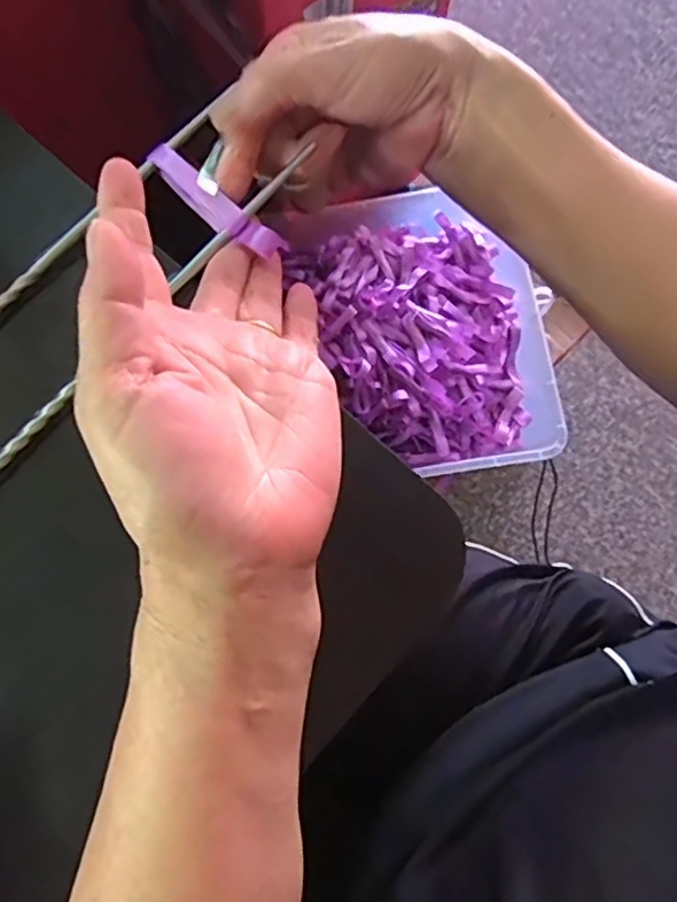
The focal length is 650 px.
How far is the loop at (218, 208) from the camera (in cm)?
27.5
